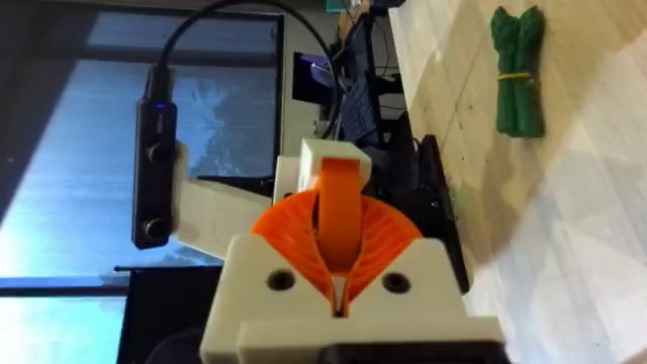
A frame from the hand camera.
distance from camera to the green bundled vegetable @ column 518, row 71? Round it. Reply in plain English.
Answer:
Seen from the camera, the green bundled vegetable @ column 518, row 71 lies at a depth of 27 cm.
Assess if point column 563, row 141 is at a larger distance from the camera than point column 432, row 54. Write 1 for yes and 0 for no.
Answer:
0
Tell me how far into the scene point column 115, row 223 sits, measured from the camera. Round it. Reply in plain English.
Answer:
Measured from the camera, point column 115, row 223 is 192 cm away.
